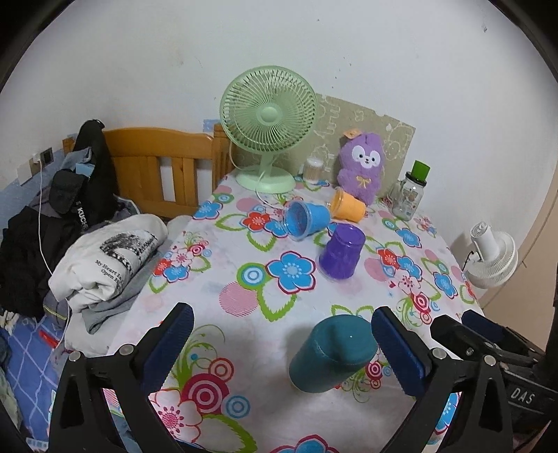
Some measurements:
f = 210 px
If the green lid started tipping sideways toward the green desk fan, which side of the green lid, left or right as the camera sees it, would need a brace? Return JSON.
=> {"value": "left"}
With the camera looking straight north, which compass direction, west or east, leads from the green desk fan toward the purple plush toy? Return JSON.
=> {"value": "east"}
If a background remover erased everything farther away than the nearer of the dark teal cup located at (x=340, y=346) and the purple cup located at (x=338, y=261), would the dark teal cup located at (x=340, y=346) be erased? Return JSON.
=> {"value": "no"}
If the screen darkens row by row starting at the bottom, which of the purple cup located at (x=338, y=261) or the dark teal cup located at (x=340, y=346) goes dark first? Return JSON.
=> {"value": "the dark teal cup"}
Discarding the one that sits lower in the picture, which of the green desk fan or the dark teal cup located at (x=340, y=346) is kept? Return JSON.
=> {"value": "the green desk fan"}
